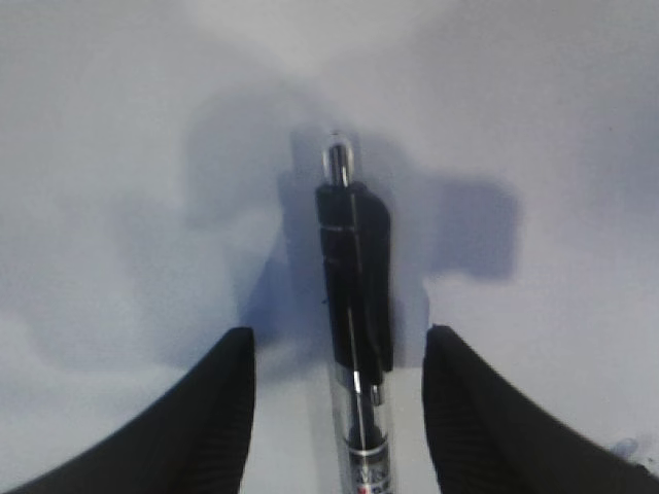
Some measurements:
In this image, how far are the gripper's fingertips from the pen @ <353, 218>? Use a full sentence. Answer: From the fingertips, the distance to the pen @ <353, 218> comes to 0.036m.
